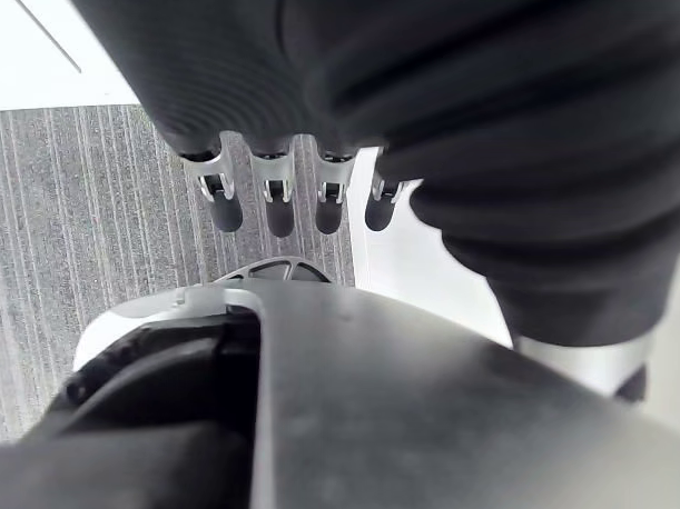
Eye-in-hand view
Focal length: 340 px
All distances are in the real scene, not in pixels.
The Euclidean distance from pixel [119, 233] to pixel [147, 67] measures 542 mm.
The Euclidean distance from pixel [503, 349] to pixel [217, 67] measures 88 mm.
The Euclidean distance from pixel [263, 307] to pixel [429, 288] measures 406 mm.
